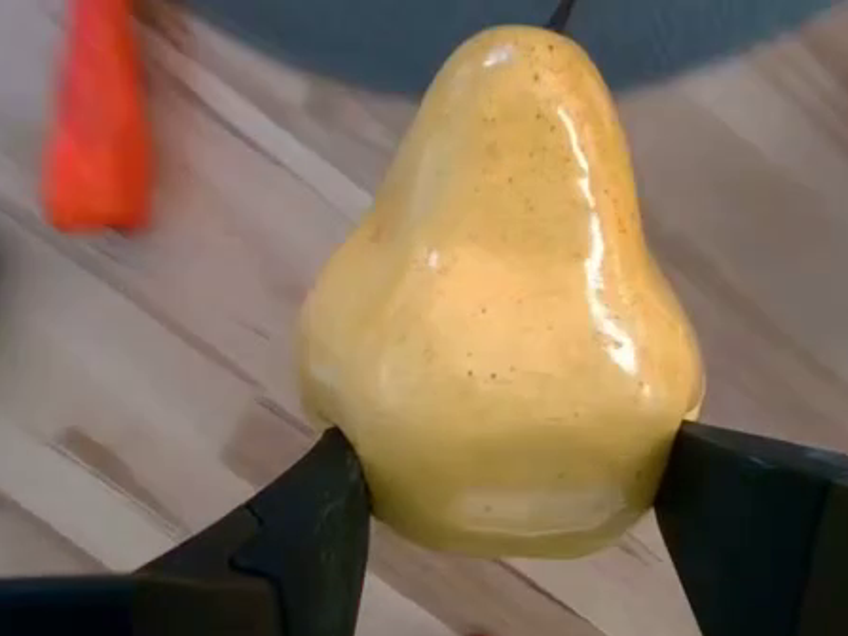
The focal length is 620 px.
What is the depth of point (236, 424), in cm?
25.7
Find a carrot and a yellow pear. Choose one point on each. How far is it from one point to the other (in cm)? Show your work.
Carrot: pixel (97, 152), depth: about 20.5 cm
Yellow pear: pixel (501, 367), depth: about 8.7 cm
Difference in the image plane: about 14.2 cm
Depth difference = 20.5 - 8.7 = 11.8 cm
Total distance = sqrt(difference in the image plane^2 + depth difference^2) = sqrt(14.2^2 + 11.8^2) = 18.5 cm
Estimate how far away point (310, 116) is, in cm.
21.7
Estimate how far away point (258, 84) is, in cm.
21.6
